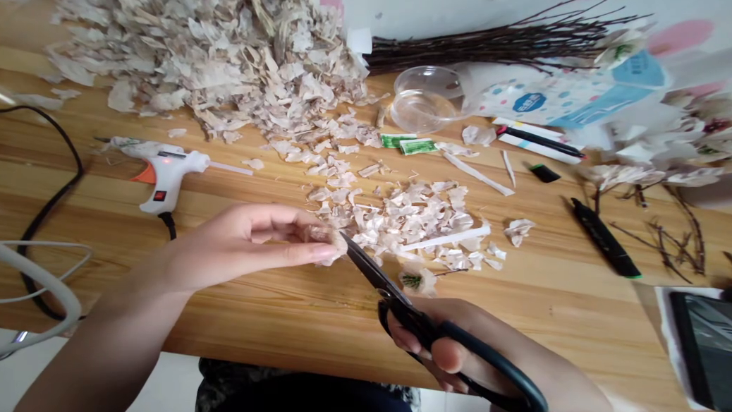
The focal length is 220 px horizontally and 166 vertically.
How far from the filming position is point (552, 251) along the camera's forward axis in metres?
0.353

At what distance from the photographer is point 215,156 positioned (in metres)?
0.250

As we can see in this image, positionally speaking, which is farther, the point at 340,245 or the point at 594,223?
the point at 594,223

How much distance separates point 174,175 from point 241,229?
0.550 feet

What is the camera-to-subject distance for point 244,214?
131mm

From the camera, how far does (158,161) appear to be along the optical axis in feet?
0.675

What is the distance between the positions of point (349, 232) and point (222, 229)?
0.158 m

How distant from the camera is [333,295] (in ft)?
0.769

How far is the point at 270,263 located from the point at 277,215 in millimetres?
46

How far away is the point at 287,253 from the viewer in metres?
0.118

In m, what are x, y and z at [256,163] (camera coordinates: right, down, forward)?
(-0.140, -0.072, 0.264)

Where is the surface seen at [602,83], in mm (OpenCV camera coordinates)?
(275, -195, 351)

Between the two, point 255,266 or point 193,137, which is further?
point 193,137

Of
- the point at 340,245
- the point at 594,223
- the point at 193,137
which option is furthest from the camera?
the point at 594,223

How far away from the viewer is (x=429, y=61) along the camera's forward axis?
0.358 m

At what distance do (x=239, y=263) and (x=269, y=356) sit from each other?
0.176 m

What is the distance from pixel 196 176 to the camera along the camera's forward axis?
9.14 inches

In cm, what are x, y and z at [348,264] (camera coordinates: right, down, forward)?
(-2.2, 9.0, 25.4)

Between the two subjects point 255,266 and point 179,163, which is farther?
point 179,163

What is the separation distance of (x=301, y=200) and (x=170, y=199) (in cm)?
14.3

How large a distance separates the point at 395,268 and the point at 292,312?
0.131 meters

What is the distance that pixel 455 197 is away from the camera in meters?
0.335

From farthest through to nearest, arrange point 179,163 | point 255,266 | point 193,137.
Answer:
point 193,137, point 179,163, point 255,266
